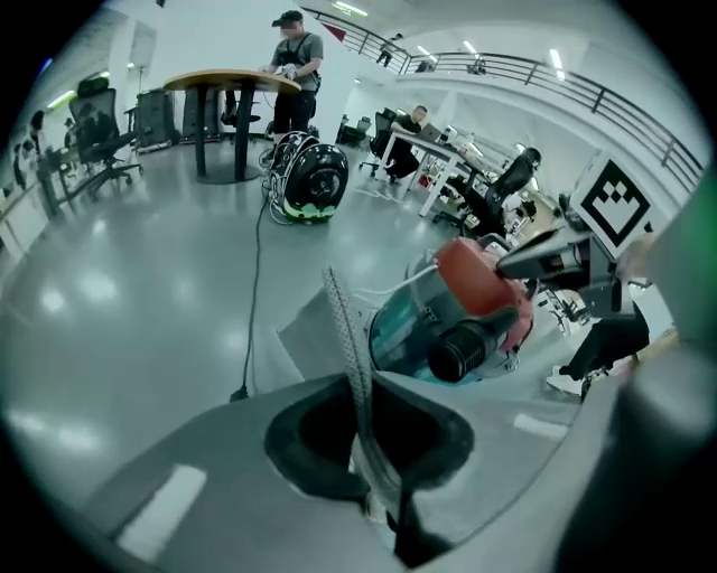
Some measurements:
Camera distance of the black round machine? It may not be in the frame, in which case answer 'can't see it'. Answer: I'd say 65.6 centimeters.
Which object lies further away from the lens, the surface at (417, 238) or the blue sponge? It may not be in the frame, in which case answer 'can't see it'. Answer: can't see it
